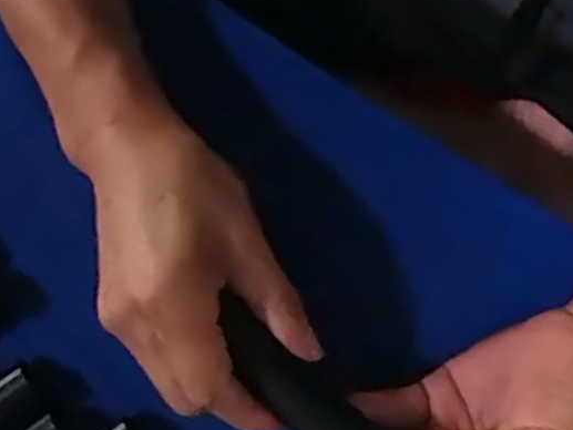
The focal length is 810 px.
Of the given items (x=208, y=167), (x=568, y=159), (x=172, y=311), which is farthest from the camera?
(x=568, y=159)

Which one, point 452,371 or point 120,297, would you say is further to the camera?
point 452,371

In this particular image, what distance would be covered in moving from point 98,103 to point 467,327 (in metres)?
0.204

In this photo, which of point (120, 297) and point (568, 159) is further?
point (568, 159)

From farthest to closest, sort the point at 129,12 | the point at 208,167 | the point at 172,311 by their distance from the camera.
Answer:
the point at 129,12
the point at 208,167
the point at 172,311

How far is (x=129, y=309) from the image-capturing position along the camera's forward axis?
0.326m

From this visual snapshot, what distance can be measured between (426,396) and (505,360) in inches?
1.58

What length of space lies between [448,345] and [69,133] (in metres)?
0.205

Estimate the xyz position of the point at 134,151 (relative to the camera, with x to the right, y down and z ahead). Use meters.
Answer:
(-0.064, -0.027, 0.340)

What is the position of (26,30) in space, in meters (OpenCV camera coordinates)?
(-0.122, -0.087, 0.376)

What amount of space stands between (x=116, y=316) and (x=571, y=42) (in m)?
0.304

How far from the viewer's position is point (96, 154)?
354mm

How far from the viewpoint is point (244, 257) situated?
33.8 centimetres

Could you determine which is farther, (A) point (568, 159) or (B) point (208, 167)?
(A) point (568, 159)

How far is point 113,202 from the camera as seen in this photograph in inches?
13.63

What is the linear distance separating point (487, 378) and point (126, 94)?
0.206 metres

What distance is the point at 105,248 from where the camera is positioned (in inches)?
13.69

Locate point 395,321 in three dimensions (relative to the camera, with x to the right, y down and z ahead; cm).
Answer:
(5.2, 5.1, 39.5)

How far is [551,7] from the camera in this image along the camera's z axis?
447 mm

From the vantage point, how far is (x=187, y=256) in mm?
317

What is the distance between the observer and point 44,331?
391mm

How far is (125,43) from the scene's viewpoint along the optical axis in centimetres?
36.8

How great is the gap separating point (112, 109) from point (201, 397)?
12.6 centimetres
